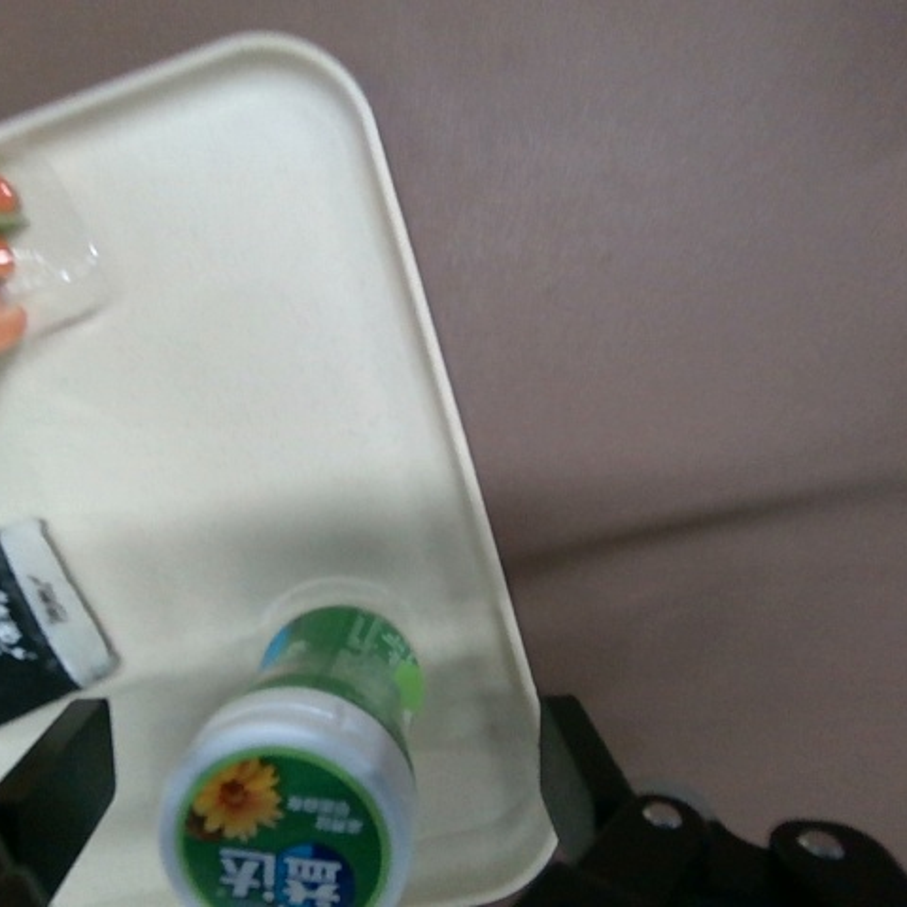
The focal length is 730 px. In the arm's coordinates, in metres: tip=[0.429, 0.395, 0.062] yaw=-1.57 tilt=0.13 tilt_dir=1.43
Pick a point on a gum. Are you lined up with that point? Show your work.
Gum: pixel (303, 804)
Where the gripper would land: (333, 704)
Gap right in the picture ≈ -0.003 m
Gap up in the picture ≈ -0.013 m
Picture right, in the arm's axes = (cos(yaw), sin(yaw)) = (cos(-1.57), sin(-1.57)) = (0.001, -1.000)
Picture up, in the arm's axes = (-sin(yaw), cos(yaw)) = (1.000, 0.001)
Move = gap right × picture right + gap up × picture up = -0.003 × (0.001, -1.000) + (-0.013) × (1.000, 0.001) = (-0.013, 0.003) m
New position = tip + move = (0.429, 0.395) + (-0.013, 0.003) = (0.416, 0.398) m
Distance to move = √((-0.013)² + 0.003²) = 0.013 m
Lined up (within 0.02 m)? 0.013 < 0.02, so yes
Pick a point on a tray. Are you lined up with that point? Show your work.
Tray: pixel (237, 376)
Where the gripper would land: (333, 704)
Gap right in the picture ≈ -0.042 m
Gap up in the picture ≈ 0.070 m
Picture right, in the arm's axes = (cos(yaw), sin(yaw)) = (cos(-1.57), sin(-1.57)) = (0.001, -1.000)
Picture up, in the arm's axes = (-sin(yaw), cos(yaw)) = (1.000, 0.001)
Move = gap right × picture right + gap up × picture up = -0.042 × (0.001, -1.000) + 0.070 × (1.000, 0.001) = (0.070, 0.042) m
New position = tip + move = (0.429, 0.395) + (0.070, 0.042) = (0.499, 0.437) m
Distance to move = √(0.070² + 0.042²) = 0.082 m
Lined up (within 0.02 m)? 0.082 ≥ 0.02, so no
